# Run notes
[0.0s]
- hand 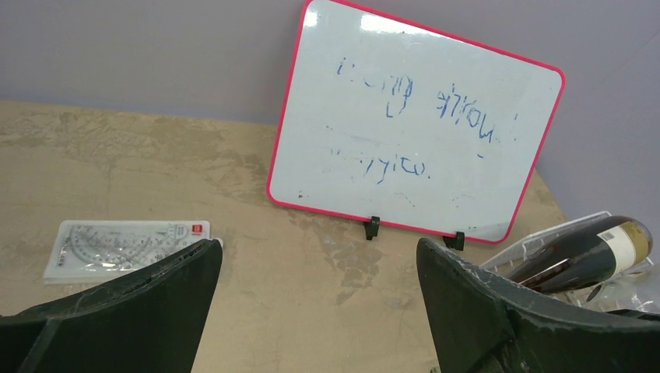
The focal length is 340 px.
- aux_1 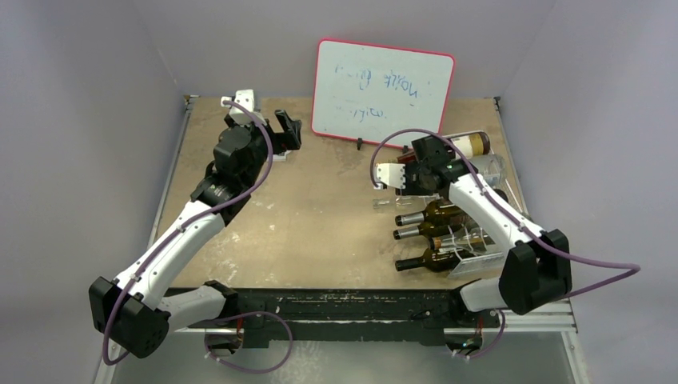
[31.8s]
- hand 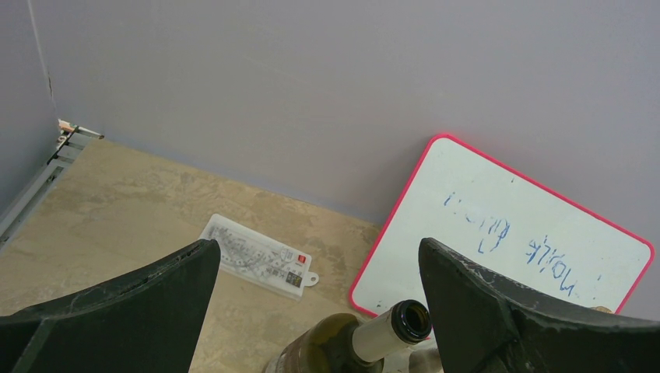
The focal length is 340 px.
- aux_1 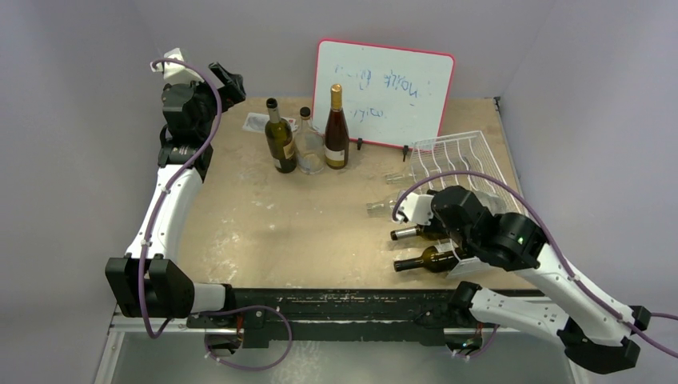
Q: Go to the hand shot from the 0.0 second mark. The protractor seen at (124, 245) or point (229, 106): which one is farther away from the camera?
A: point (229, 106)
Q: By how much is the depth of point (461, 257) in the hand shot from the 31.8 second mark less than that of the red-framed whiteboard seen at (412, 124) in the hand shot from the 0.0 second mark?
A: 15.2 inches
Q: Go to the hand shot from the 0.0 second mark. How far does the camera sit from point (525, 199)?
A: ~28.8 inches
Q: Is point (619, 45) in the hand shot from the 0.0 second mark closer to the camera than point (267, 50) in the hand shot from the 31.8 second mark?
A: nope
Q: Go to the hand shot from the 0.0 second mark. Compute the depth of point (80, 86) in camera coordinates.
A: ~19.6 inches
